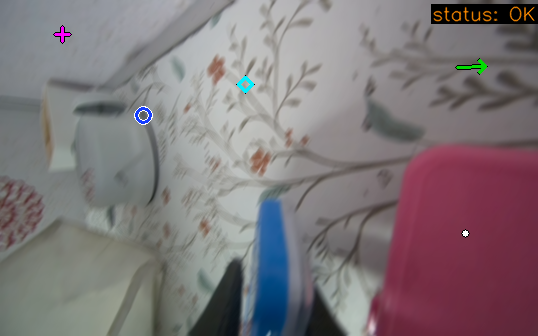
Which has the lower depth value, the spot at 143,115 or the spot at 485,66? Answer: The spot at 485,66.
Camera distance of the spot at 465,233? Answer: 6.4 cm.
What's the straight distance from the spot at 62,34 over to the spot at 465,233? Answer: 40.2 cm.
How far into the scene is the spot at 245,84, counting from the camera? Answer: 13.2 cm.
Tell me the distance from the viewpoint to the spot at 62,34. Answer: 23.3 cm.
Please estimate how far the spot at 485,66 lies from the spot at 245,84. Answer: 11.5 cm.
